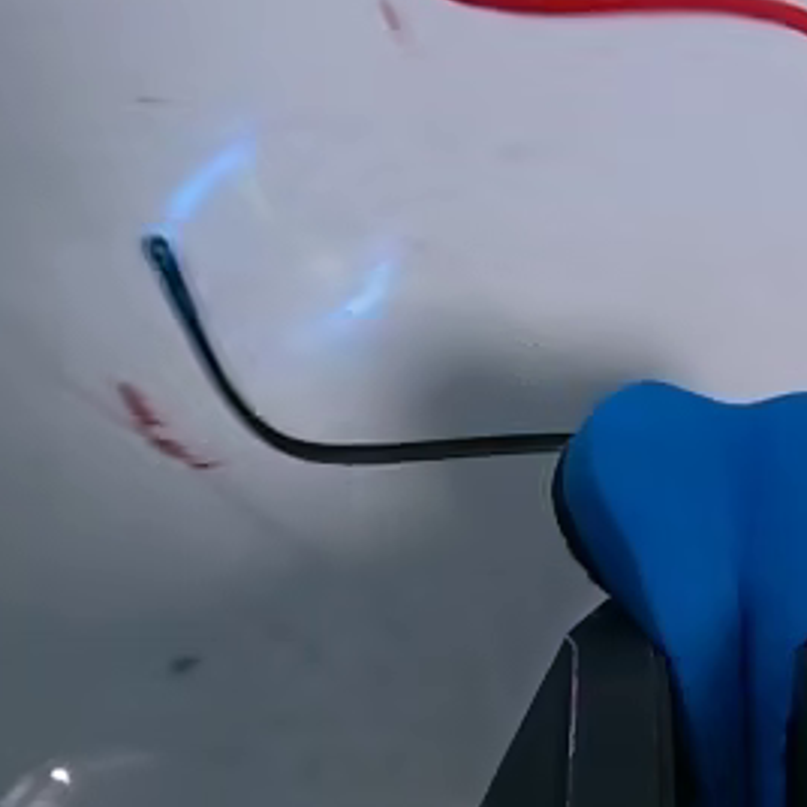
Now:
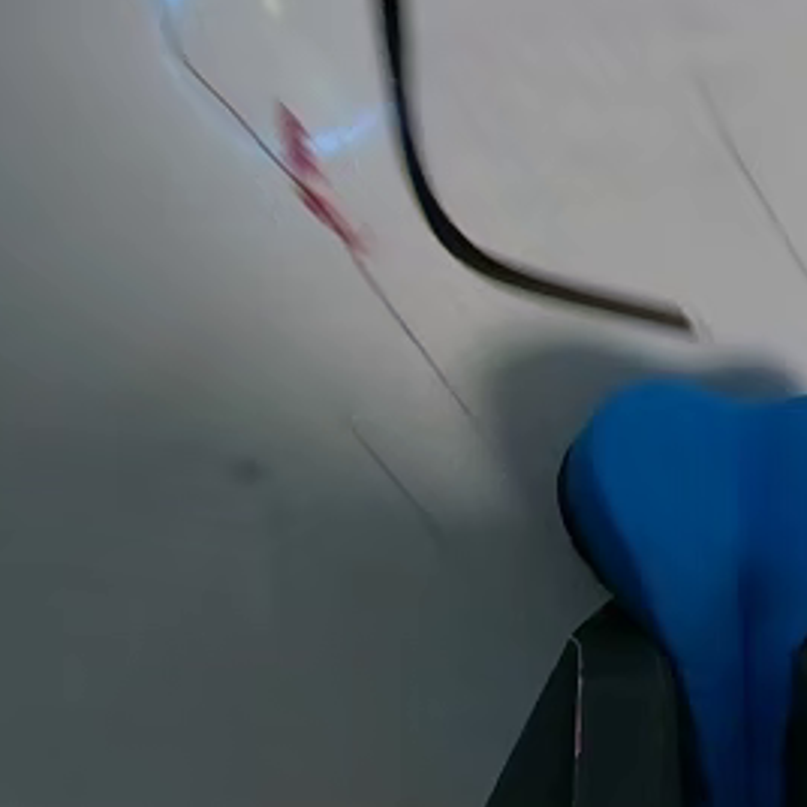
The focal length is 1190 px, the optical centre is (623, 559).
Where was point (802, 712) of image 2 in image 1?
on the gripper
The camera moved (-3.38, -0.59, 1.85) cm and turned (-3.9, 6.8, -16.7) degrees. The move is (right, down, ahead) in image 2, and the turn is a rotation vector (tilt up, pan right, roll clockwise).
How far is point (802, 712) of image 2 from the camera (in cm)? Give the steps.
Same point in image 1: it moves with the camera, so can't triangulate
Depth ≈ 10.3 cm
